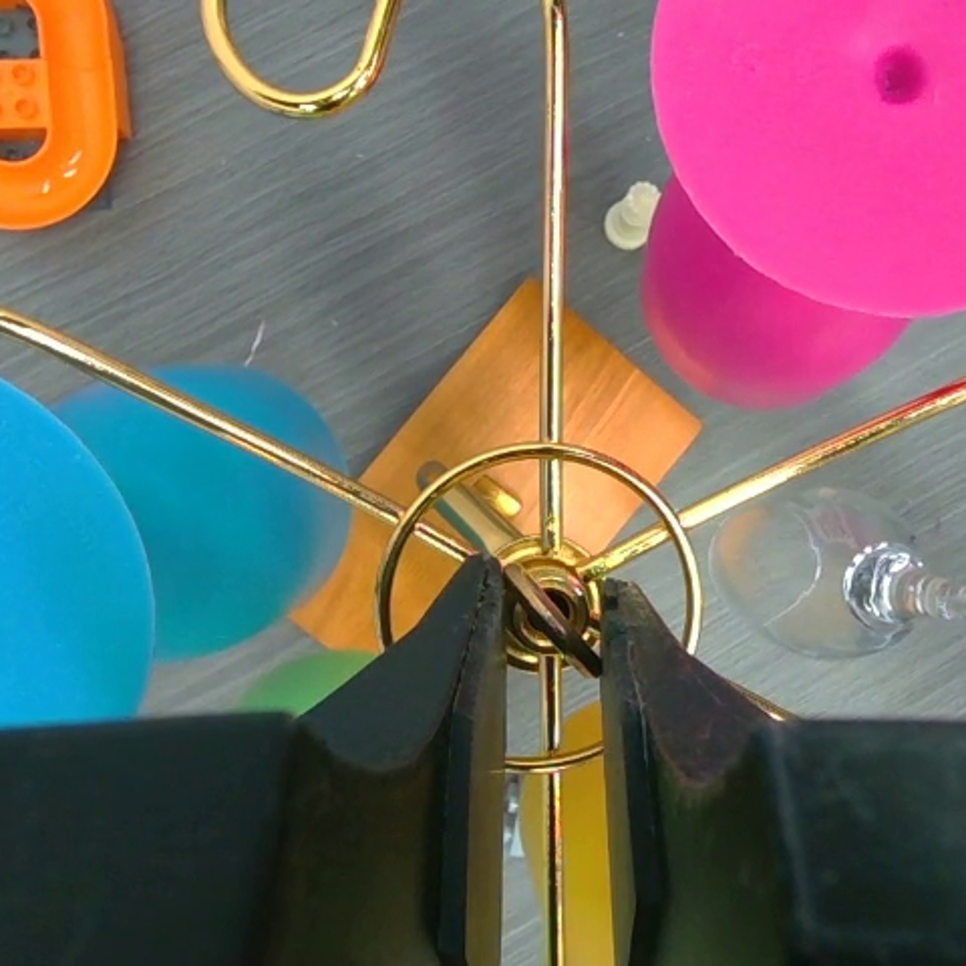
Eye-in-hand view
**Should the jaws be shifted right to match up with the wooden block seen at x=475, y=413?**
no

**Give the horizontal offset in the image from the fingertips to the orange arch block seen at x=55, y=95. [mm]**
Laterally, the orange arch block seen at x=55, y=95 lies away from the gripper tips by 247 mm left.

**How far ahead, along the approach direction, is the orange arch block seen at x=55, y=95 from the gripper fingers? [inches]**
Only counting the approach direction, the orange arch block seen at x=55, y=95 is forward of the fingertip plane by 12.9 in.

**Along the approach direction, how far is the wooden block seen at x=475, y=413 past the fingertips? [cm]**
The along-axis distance from the fingertips to the wooden block seen at x=475, y=413 works out to 23.4 cm.

